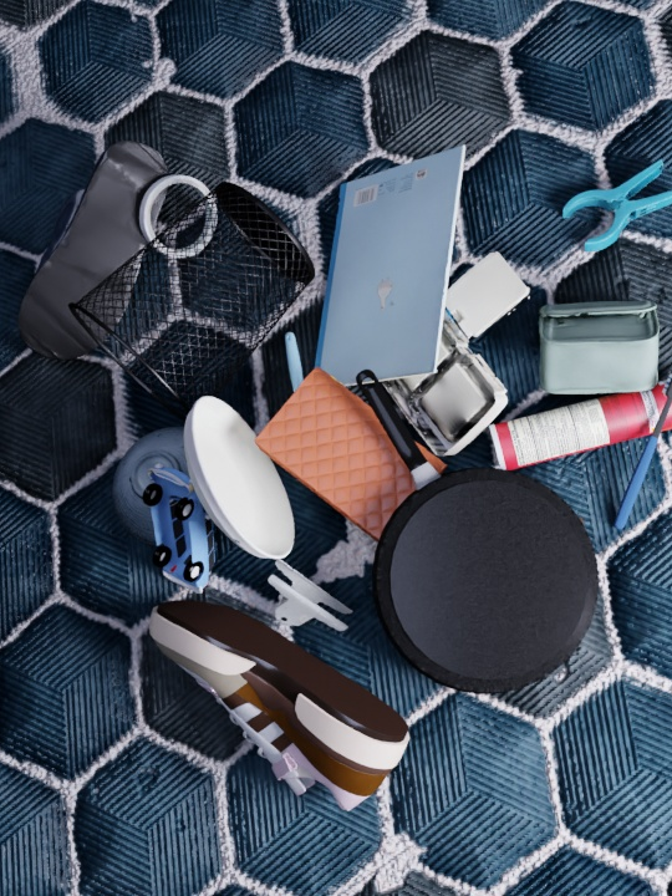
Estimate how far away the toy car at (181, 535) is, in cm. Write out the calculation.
Opposite edges: (165, 466), (190, 588)
Real size parallel to the image plane ~ 13.0 cm
Size in pixels = sqrt((190 - 165)**2 + (588 - 466)**2) = 125 px
Focal length ~ 1140 px
Distance = focal length * real size / size in pixels = 1140 * 13.0 / 125 = 118.6 cm
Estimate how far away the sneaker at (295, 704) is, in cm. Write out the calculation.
Opposite edges: (152, 611), (384, 780)
Real size parallel to the image plane ~ 28.8 cm
Size in pixels = sqrt((384 - 152)**2 + (780 - 611)**2) = 287 px
Distance = focal length * real size / size in pixels = 1140 * 28.8 / 287 = 114.4 cm
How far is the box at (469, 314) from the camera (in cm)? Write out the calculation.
Opposite edges: (521, 279), (420, 434)
Real size parallel to the image plane ~ 19.2 cm
Size in pixels = sqrt((521 - 420)**2 + (434 - 279)**2) = 185 px
Distance = focal length * real size / size in pixels = 1140 * 19.2 / 185 = 118.3 cm
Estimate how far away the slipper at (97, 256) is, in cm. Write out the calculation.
Opposite edges: (140, 144), (45, 356)
Real size parallel to the image plane ~ 26.9 cm
Size in pixels = sqrt((140 - 45)**2 + (356 - 144)**2) = 232 px
Distance = focal length * real size / size in pixels = 1140 * 26.9 / 232 = 132.2 cm
